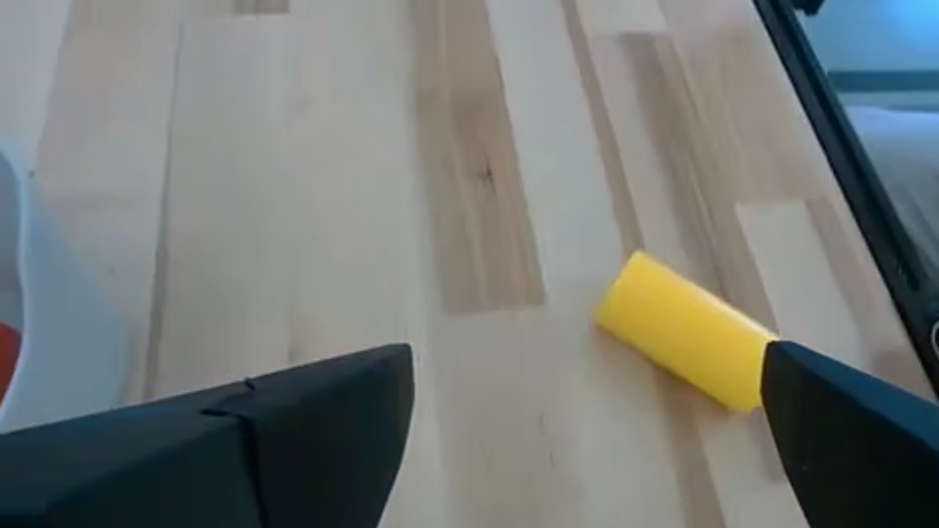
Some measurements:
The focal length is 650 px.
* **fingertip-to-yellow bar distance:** 10.7 cm
